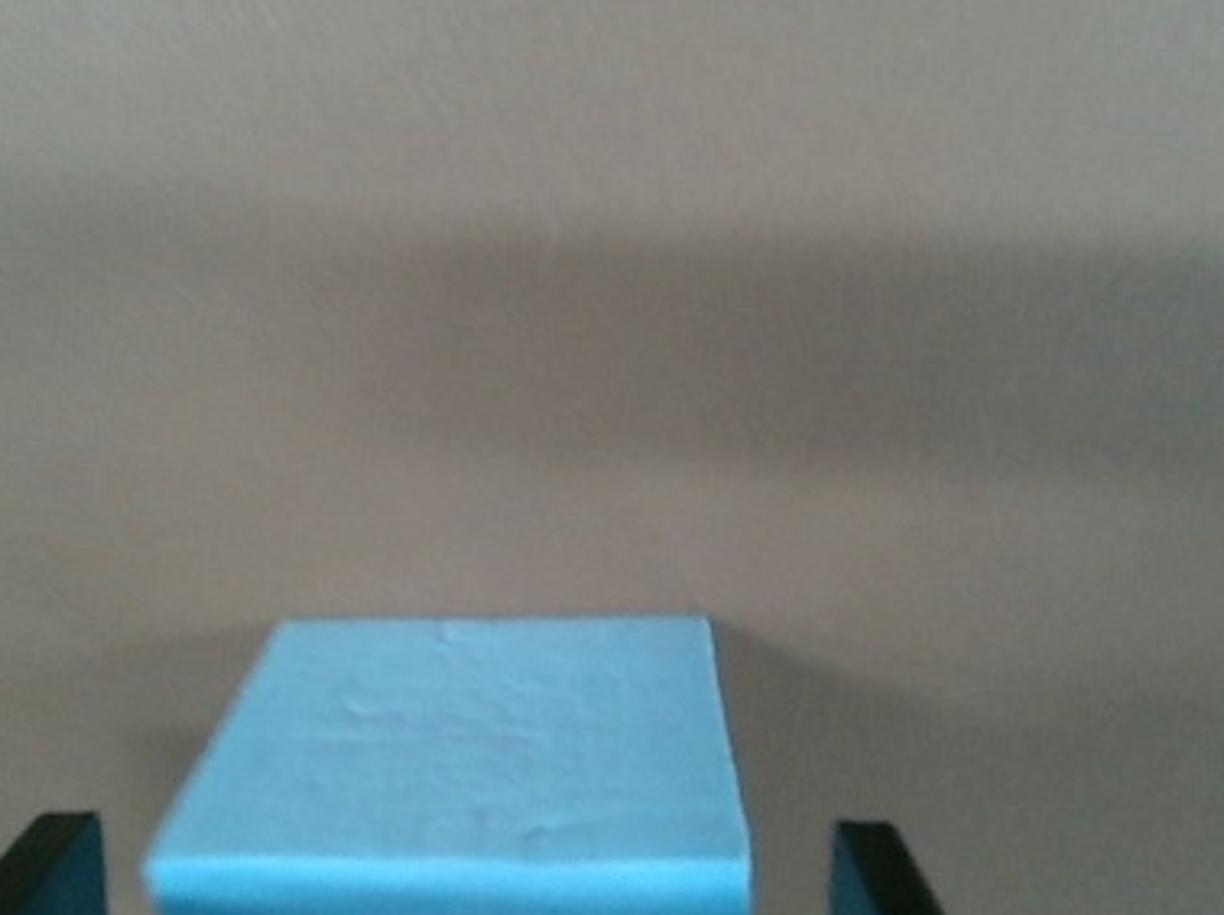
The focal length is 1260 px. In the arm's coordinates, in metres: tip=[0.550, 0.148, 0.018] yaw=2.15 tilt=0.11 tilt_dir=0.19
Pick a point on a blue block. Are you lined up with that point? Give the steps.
Blue block: pixel (452, 913)
Where the gripper would land: (480, 851)
Gap right in the picture ≈ 0.001 m
Gap up in the picture ≈ 0.018 m (measured parallel to the ground, though from here the point appears below the landing spot)
Picture right, in the arm's axes = (cos(yaw), sin(yaw)) = (cos(2.15), sin(2.15)) = (-0.547, 0.837)
Picture up, in the arm's axes = (-sin(yaw), cos(yaw)) = (-0.837, -0.547)
Move = gap right × picture right + gap up × picture up = 0.001 × (-0.547, 0.837) + 0.018 × (-0.837, -0.547) = (-0.016, -0.009) m
New position = tip + move = (0.550, 0.148) + (-0.016, -0.009) = (0.534, 0.139) m
Length of the move = √((-0.016)² + (-0.009)²) = 0.018 m
Lined up (within 0.02 m)? 0.018 < 0.02, so yes
